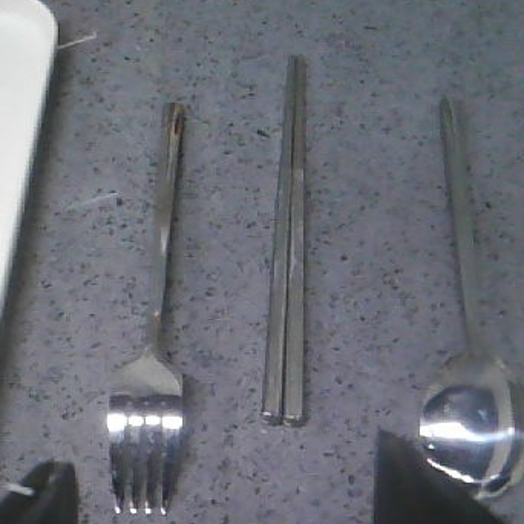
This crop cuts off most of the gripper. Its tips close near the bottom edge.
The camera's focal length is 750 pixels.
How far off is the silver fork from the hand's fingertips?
Roughly 5.5 in.
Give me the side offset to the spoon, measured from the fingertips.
3.3 in right, more or less.
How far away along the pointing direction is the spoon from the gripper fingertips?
5.0 in in the pointing direction.
